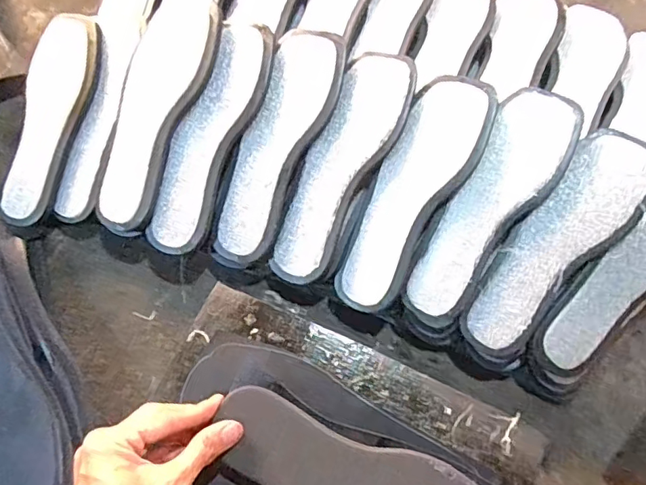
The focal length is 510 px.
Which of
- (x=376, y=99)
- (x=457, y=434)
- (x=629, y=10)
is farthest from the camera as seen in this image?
(x=629, y=10)

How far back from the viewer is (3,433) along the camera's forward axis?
17.19 inches

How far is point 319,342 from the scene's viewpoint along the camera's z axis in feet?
1.528

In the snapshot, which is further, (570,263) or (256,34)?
(256,34)

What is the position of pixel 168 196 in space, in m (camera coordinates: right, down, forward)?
(-0.152, -0.045, 0.498)

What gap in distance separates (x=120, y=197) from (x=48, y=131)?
0.117 metres

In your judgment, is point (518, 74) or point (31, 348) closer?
point (31, 348)

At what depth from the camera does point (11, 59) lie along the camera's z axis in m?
0.580

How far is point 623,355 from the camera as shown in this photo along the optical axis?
0.522 m

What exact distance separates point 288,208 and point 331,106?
0.109 meters

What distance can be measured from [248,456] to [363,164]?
27.6 cm

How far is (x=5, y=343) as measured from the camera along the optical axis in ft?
1.523

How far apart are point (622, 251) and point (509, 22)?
0.932 feet

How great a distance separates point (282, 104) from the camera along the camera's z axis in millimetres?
501

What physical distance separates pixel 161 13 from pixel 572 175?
44.1 cm

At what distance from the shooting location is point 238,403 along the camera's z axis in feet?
1.365

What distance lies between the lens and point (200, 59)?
49.5 centimetres

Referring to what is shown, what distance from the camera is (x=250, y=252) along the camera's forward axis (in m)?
0.488

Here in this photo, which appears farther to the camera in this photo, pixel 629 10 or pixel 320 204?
pixel 629 10

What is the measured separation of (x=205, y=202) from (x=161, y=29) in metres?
0.188

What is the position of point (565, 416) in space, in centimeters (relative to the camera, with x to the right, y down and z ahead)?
(24.0, 17.2, 50.3)

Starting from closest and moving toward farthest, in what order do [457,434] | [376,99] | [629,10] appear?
[457,434] → [376,99] → [629,10]

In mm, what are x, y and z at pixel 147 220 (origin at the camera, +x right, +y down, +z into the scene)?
(-171, -21, 496)
